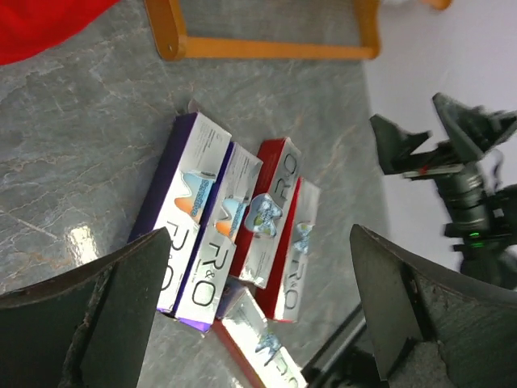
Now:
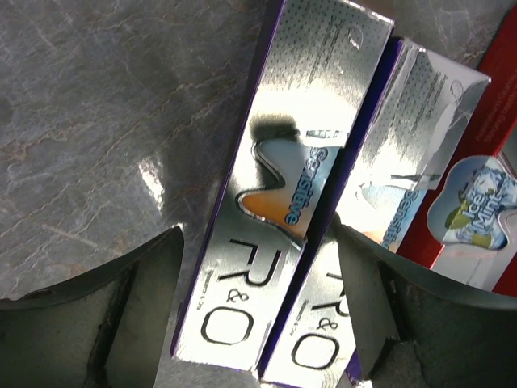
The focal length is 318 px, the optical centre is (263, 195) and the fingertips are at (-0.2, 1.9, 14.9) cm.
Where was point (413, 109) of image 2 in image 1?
[239, 169]
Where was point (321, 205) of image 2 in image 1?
[206, 207]
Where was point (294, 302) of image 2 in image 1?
[194, 260]
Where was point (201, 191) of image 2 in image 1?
[133, 206]
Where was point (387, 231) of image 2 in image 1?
[232, 223]
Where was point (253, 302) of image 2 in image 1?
[174, 260]
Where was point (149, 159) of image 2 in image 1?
[106, 182]
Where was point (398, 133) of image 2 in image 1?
[235, 178]
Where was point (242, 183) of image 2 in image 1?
[174, 192]
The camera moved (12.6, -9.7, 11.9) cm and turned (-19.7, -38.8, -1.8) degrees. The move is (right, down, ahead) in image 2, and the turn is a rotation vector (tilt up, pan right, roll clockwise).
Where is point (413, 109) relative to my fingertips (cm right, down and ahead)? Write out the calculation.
Match in image 1: (239, 169)
Lens distortion: small
Without the rotation = (239, 169) rotated by (19.7, 38.8, 1.8) degrees = (499, 29)
Parallax in x = 499 - 413 = 86 px
Pixels from centre = 499 - 263 = 236 px
Depth = (focal length * move right - pixels from centre * move ahead) / parallax = (318 * 12.6 - 236 * 11.9) / 86 = (4006.8 - 2808.4) / 86 = 1198.4 / 86 = 13.9 cm
Right of the camera = (x - centre x) * depth / focal length = (413 - 263) * 13.9 / 318 = 6.6 cm
Down from the camera = (y - centre y) * depth / focal length = (109 - 195) * 13.9 / 318 = -3.8 cm
Offset = (right, down, depth) - fingertips = (6.6, -3.8, 13.9) - (-0.2, 1.9, 14.9) = (6.8, -5.7, -1.0) cm
Between the fingers? no
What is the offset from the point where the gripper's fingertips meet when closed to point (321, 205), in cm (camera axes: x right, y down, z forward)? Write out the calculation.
Match in image 1: (206, 207)
Lens distortion: small
Without the rotation = (206, 207) rotated by (19.7, 38.8, 1.8) degrees = (444, 86)
Parallax in x = 444 - 321 = 123 px
Pixels from centre = 444 - 263 = 181 px
Depth = (focal length * move right - pixels from centre * move ahead) / parallax = (318 * 12.6 - 181 * 11.9) / 123 = (4006.8 - 2153.9) / 123 = 1852.9 / 123 = 15.1 cm
Right of the camera = (x - centre x) * depth / focal length = (321 - 263) * 15.1 / 318 = 2.8 cm
Down from the camera = (y - centre y) * depth / focal length = (205 - 195) * 15.1 / 318 = 0.5 cm
Offset = (right, down, depth) - fingertips = (2.8, 0.5, 15.1) - (-0.2, 1.9, 14.9) = (3.0, -1.4, 0.2) cm
Between the fingers? maybe
